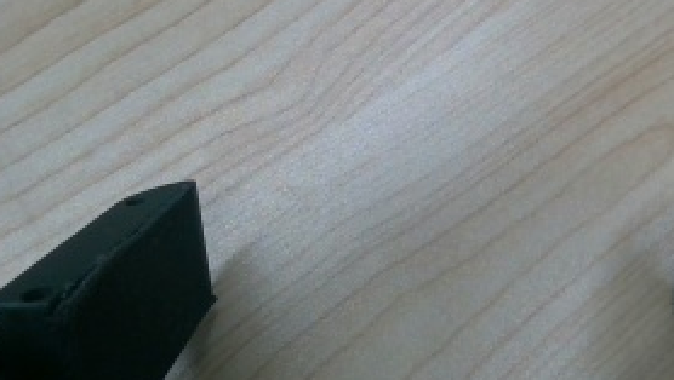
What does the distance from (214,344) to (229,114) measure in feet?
0.16

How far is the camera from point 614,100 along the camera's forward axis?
11.0 centimetres

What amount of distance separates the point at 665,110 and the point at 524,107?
3.1cm

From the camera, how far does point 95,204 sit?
0.370 feet

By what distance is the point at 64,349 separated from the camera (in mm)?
62

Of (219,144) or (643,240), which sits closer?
(643,240)

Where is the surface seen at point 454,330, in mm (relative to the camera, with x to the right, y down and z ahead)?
(21, 26, 93)

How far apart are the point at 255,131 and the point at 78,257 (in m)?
0.05

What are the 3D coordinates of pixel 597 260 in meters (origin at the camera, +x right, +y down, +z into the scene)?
(0.050, 0.013, 0.095)

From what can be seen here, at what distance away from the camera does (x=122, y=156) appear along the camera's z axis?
117mm

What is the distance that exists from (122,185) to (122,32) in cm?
4.2

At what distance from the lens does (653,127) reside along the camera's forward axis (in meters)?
0.11

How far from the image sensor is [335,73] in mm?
121

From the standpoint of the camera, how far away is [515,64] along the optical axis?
4.61 inches

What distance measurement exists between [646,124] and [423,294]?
62 mm

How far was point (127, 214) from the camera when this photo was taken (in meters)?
0.08

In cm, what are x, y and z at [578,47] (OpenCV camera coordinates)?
(5.6, -3.4, 11.7)

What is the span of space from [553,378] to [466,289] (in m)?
0.02

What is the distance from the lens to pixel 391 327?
0.311ft
